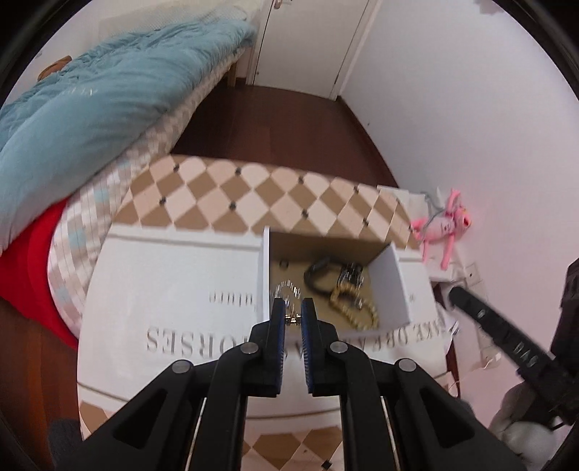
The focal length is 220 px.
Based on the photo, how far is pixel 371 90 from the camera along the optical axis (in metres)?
1.35

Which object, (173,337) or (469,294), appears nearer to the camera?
(469,294)

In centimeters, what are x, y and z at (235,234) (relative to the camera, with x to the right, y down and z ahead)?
(-8.2, -1.8, 32.0)

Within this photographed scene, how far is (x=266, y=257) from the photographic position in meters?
0.23

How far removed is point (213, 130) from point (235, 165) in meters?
1.03

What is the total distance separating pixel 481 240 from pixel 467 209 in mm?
147

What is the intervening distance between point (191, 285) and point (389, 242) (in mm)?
274

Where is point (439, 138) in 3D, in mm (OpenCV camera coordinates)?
(725, -528, 813)

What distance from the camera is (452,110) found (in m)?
0.69

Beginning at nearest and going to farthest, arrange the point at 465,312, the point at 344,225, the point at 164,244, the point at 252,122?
the point at 465,312 → the point at 164,244 → the point at 344,225 → the point at 252,122

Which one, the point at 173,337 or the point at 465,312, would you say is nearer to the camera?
the point at 465,312

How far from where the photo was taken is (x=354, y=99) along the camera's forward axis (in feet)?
5.33

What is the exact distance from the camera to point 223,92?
1.52 metres

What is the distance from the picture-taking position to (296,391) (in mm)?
226

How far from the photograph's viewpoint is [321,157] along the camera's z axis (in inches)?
50.01

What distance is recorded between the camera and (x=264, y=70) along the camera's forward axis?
5.260 feet

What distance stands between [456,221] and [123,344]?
1019mm
